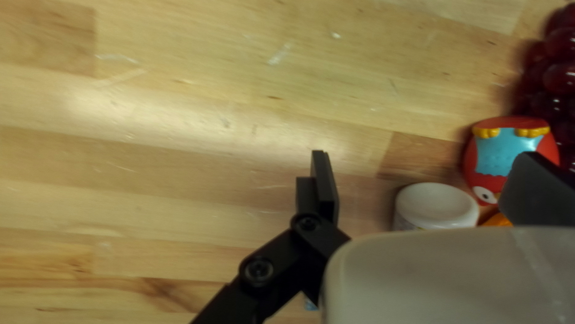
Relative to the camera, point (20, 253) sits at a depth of 0.208 metres.
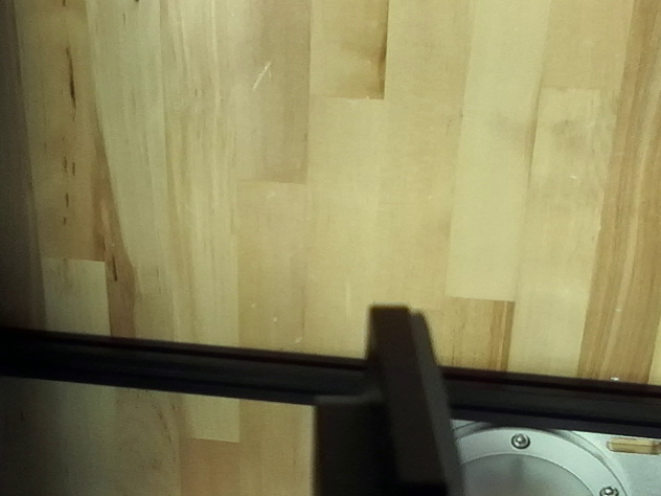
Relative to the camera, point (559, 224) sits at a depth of 0.540 metres.
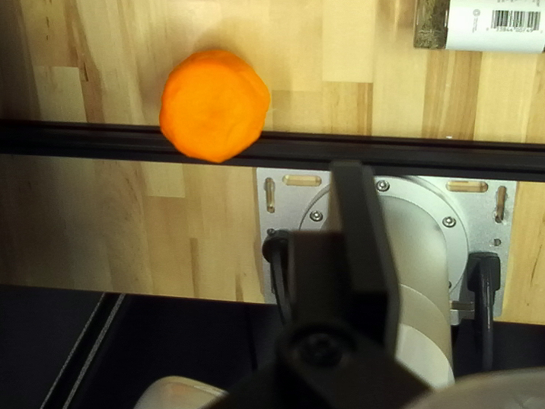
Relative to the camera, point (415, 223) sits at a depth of 0.541 metres.
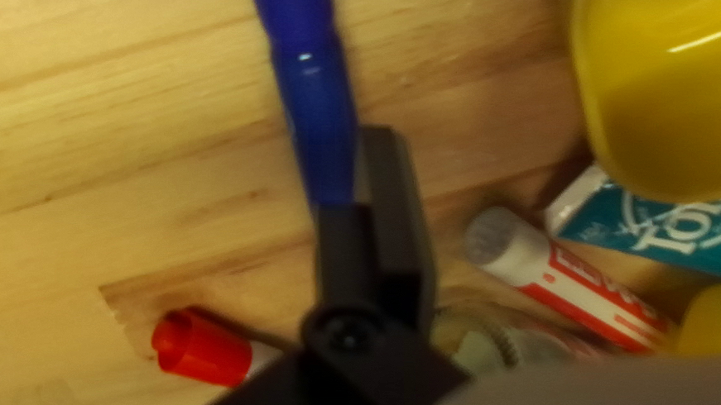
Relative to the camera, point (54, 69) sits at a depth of 0.194 metres.
